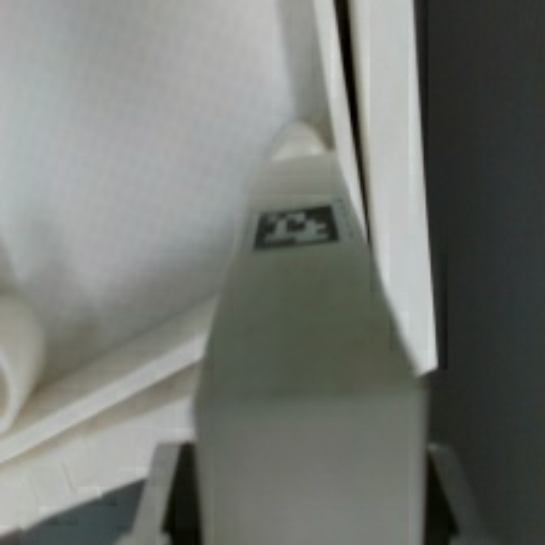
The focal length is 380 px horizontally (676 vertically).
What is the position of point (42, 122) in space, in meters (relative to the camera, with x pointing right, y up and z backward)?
(-0.114, 0.040, -0.188)

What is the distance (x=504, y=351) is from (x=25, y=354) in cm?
25.1

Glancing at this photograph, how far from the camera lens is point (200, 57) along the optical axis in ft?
0.59

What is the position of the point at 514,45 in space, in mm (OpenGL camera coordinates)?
(107, 57, -173)

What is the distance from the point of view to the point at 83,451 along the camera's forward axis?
19.5 cm

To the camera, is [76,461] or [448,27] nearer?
[448,27]

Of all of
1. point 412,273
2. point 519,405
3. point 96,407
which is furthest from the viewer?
point 519,405

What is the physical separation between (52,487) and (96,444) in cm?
3.2

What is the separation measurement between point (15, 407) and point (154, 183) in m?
0.10

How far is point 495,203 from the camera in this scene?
0.19 metres

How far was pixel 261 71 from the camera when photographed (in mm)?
179

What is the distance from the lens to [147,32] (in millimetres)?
178

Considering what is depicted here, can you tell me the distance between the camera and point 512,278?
19.6 cm

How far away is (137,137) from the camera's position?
188mm

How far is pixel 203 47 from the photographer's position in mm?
178

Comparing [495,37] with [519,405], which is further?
[519,405]

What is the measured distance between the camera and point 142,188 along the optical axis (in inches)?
7.61

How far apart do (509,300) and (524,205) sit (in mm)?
28

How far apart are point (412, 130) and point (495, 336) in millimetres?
93

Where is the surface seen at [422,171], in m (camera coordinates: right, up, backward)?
(0.060, 0.022, -0.159)

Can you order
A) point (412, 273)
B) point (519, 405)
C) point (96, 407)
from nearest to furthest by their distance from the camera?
1. point (412, 273)
2. point (96, 407)
3. point (519, 405)

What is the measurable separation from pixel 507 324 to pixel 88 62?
0.22 m

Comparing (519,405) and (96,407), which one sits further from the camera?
(519,405)
